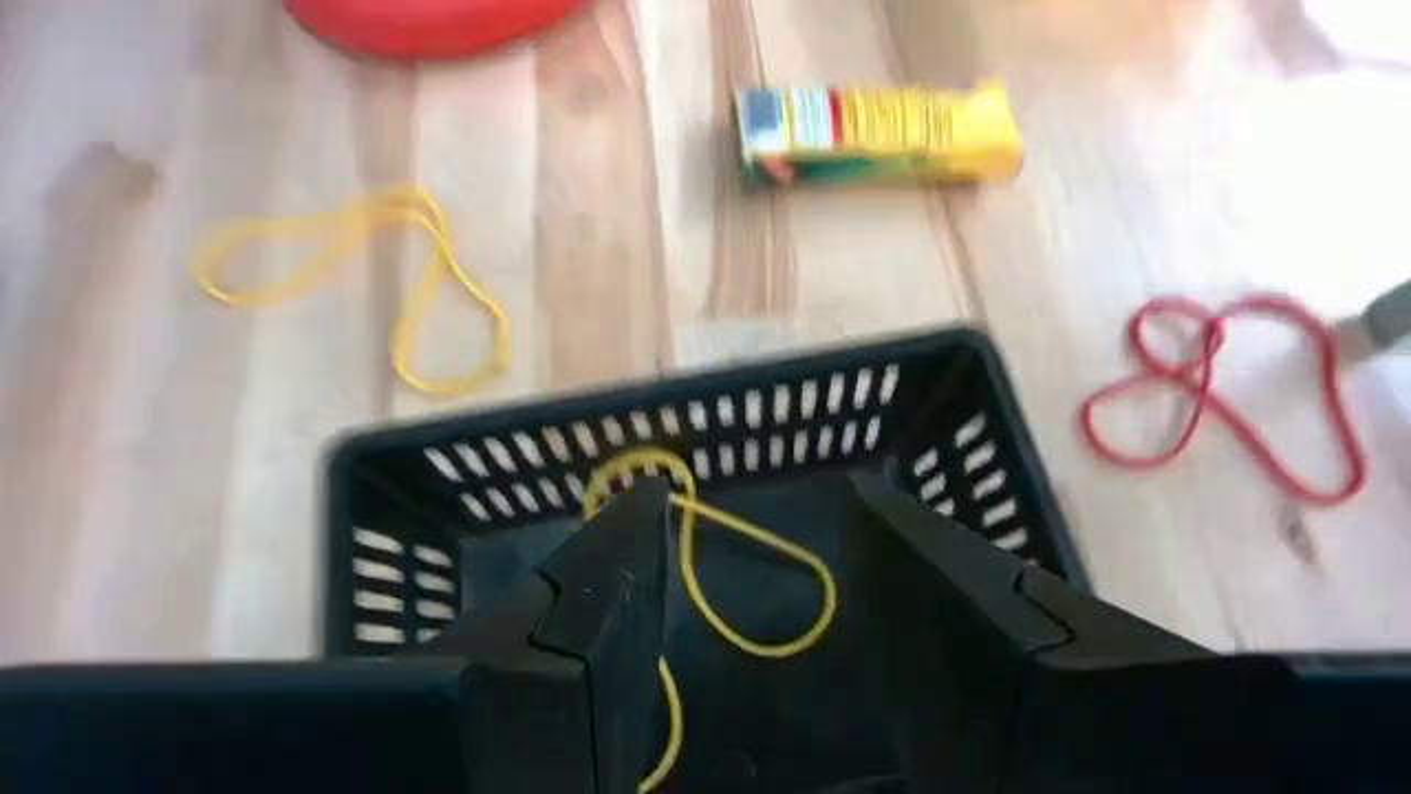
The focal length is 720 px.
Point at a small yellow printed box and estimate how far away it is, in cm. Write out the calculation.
Pixel: (878, 129)
Edge pixels: (740, 139), (1020, 130)
Size in the image = sqrt((1020 - 740)^2 + (139 - 130)^2) = 280 px
Real size ≈ 9.4 cm
Distance from the camera = focal length * real size / size in the image = 720 * 9.4 / 280 = 24.2 cm
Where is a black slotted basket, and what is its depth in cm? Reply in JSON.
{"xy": [761, 556], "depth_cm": 20.0}
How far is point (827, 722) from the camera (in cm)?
18.5
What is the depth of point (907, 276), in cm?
23.8
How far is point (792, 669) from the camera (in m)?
0.190
